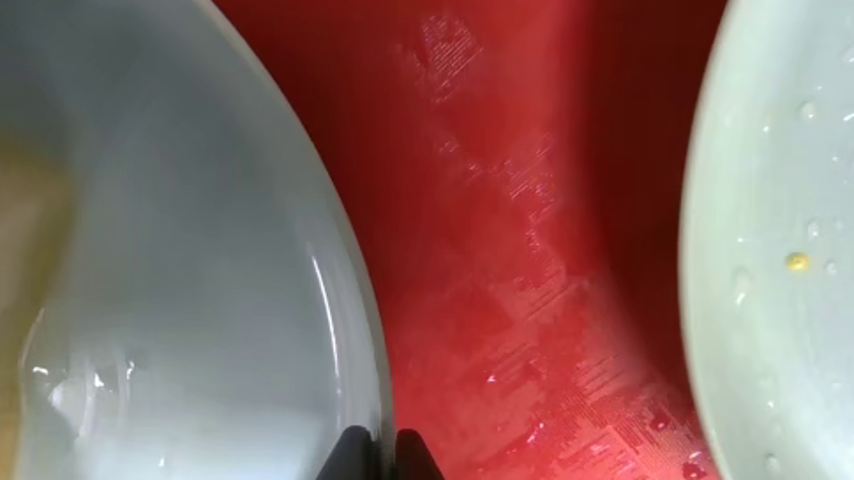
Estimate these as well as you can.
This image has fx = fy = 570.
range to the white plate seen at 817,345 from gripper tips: 72 mm
